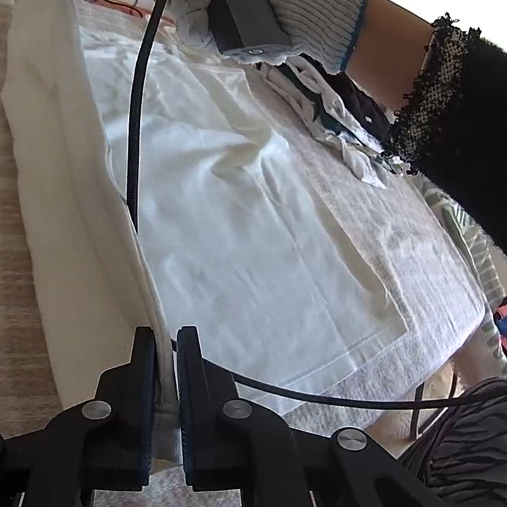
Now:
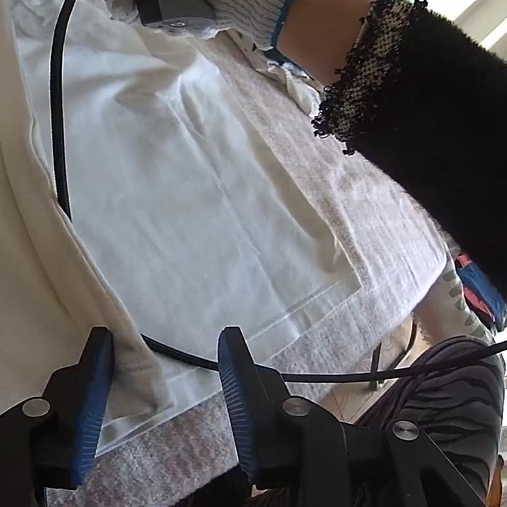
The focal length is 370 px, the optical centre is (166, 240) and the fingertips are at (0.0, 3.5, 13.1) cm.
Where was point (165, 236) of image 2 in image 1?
[259, 286]
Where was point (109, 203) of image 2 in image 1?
[218, 259]
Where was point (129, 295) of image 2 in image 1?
[236, 331]
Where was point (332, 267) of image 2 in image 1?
[382, 314]
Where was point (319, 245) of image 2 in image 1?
[372, 296]
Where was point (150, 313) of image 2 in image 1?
[251, 344]
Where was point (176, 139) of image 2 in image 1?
[261, 206]
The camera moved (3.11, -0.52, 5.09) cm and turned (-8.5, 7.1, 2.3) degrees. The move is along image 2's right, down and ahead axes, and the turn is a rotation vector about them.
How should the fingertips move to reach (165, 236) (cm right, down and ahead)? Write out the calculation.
Match in image 1: (259, 286)
Lens distortion: small
Without the rotation = (259, 286) rotated by (8.5, -7.1, -2.3) degrees = (212, 228)
Parallax in x = 212 - 165 = 47 px
Pixels from centre = 212 - 166 = 46 px
Depth = (focal length × move right - pixels from centre × move ahead) / parallax = (370 × 3.11 - 46 × 5.09) / 47 = (1150.7 - 234.14) / 47 = 916.56 / 47 = 19.5 cm
Right of the camera = (x - centre x) × depth / focal length = (165 - 166) × 19.5 / 370 = -0.1 cm
Down from the camera = (y - centre y) × depth / focal length = (236 - 240) × 19.5 / 370 = -0.2 cm
Offset = (right, down, depth) - fingertips = (-0.1, -0.2, 19.5) - (0.0, 3.5, 13.1) = (-0.1, -3.7, 6.4) cm
Would closing now pinch that exact spot? no
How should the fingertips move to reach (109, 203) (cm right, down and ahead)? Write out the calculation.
Match in image 1: (218, 259)
Lens distortion: small
Without the rotation = (218, 259) rotated by (8.5, -7.1, -2.3) degrees = (171, 203)
Parallax in x = 171 - 109 = 62 px
Pixels from centre = 171 - 166 = 5 px
Depth = (focal length × move right - pixels from centre × move ahead) / parallax = (370 × 3.11 - 5 × 5.09) / 62 = (1150.7 - 25.45) / 62 = 1125.25 / 62 = 18.1 cm
Right of the camera = (x - centre x) × depth / focal length = (109 - 166) × 18.1 / 370 = -2.8 cm
Down from the camera = (y - centre y) × depth / focal length = (203 - 240) × 18.1 / 370 = -1.8 cm
Offset = (right, down, depth) - fingertips = (-2.8, -1.8, 18.1) - (0.0, 3.5, 13.1) = (-2.8, -5.3, 5.0) cm
Would closing now pinch that exact spot? no
